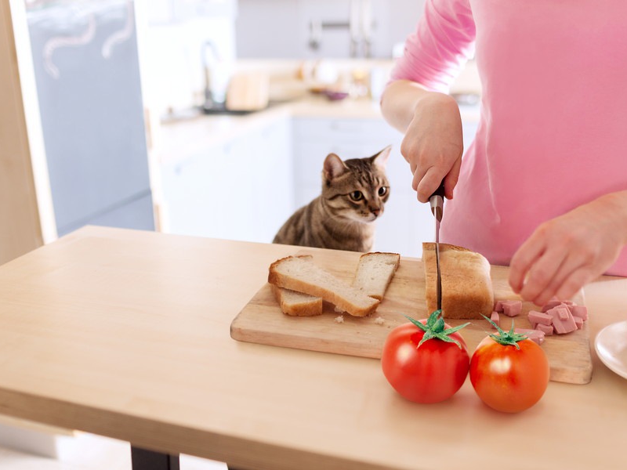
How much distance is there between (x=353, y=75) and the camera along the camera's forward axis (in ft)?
13.5

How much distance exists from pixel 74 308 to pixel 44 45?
1272 millimetres

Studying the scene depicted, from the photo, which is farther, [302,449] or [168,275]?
[168,275]

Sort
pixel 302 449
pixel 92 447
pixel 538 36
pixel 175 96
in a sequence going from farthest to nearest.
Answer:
pixel 175 96
pixel 92 447
pixel 538 36
pixel 302 449

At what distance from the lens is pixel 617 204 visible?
2.63 ft

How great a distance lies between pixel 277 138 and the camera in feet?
11.6

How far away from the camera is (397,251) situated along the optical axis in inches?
145

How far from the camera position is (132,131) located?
240cm

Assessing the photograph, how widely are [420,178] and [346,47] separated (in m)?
3.79

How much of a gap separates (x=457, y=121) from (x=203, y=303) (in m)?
0.50

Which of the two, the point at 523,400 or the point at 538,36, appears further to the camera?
the point at 538,36

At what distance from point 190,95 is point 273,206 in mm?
793

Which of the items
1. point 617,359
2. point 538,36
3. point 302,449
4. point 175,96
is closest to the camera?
point 302,449

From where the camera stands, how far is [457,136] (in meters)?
1.02

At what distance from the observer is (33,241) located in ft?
6.85

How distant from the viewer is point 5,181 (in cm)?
205

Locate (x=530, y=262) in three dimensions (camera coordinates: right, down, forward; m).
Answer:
(0.26, 0.03, 0.79)

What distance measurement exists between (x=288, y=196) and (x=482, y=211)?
2.65 m

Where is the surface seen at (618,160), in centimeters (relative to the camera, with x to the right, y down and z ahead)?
(49, -12, 105)

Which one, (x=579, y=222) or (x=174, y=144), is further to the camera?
(x=174, y=144)

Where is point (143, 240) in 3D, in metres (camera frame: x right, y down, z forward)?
(-0.34, 0.01, 1.31)

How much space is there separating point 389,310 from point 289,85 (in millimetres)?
3646

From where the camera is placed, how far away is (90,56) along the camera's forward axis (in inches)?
84.6
